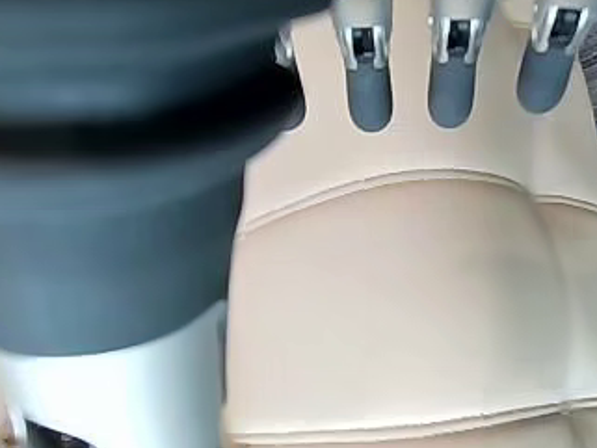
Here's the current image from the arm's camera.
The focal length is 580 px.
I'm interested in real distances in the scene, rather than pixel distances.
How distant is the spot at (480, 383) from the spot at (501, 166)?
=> That's roughly 18.0 cm.
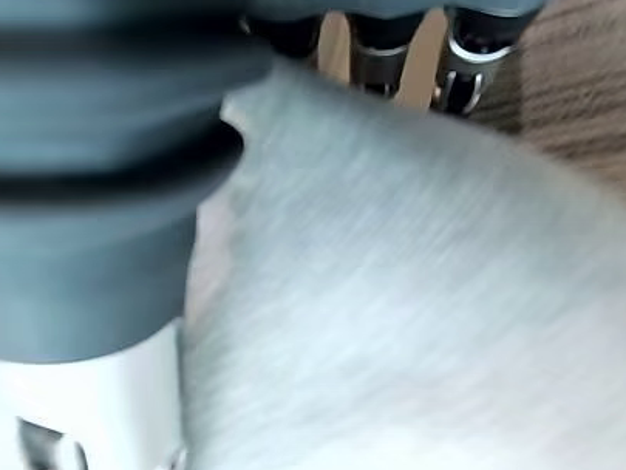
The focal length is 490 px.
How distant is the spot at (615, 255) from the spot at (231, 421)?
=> That's roughly 8.1 cm.
